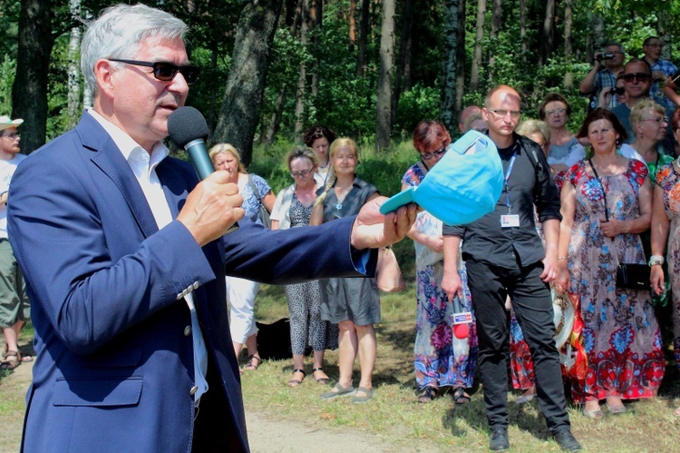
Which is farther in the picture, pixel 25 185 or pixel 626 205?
pixel 626 205

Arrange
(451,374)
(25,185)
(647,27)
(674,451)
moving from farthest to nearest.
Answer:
(647,27)
(451,374)
(674,451)
(25,185)

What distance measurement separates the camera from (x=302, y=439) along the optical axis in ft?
20.6

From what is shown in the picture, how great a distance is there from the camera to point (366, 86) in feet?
93.2

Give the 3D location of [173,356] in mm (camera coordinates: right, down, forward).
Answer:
(-465, 363, 2301)

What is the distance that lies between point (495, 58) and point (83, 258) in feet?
76.8

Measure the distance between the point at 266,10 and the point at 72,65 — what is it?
14.4 meters

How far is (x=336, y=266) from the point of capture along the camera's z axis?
264 centimetres

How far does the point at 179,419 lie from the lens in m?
2.32

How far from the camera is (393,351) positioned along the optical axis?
28.8ft

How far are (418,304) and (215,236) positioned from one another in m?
5.12

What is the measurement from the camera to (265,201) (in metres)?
8.31

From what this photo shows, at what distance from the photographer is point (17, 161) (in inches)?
336

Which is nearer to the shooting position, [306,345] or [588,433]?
[588,433]

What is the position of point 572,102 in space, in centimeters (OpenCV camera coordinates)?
(634, -339, 2242)

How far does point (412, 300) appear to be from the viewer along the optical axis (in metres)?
10.7

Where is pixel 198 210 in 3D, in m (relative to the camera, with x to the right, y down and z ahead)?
(-0.38, -0.04, 2.21)

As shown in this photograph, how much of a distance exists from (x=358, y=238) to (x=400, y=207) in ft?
0.93

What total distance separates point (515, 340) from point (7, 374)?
5.08 metres

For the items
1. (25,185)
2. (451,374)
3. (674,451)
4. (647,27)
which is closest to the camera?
(25,185)

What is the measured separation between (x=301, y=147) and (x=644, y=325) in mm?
3496

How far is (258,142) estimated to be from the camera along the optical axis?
2947cm

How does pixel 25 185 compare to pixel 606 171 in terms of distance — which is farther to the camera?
pixel 606 171
